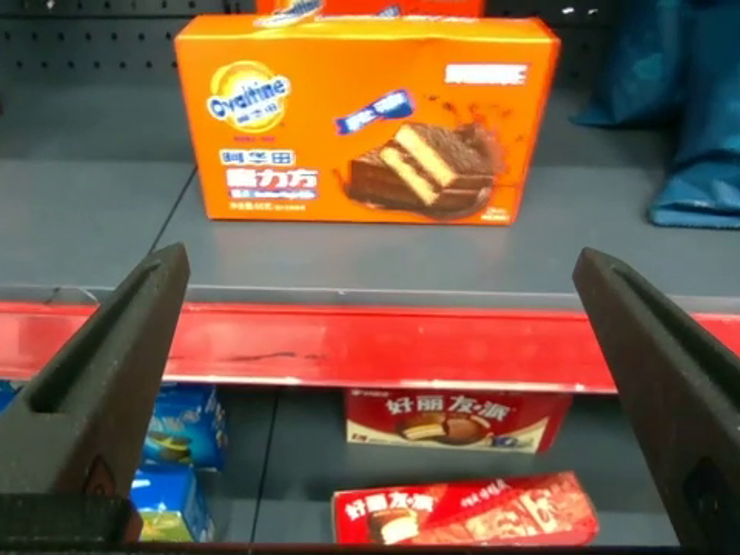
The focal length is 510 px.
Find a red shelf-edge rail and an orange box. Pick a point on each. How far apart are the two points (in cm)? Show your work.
Red shelf-edge rail: pixel (244, 344), depth ~ 24.3 cm
Orange box: pixel (363, 116), depth ~ 24.7 cm
Difference across the image ~ 12.5 cm
Depth difference = 24.7 - 24.3 = 0.4 cm
Straight-line distance = sqrt(difference across the image**2 + depth difference**2) = sqrt(12.5**2 + 0.4**2) = 12.5 cm
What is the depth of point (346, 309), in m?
0.239
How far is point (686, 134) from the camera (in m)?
0.297
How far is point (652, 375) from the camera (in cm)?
9.1
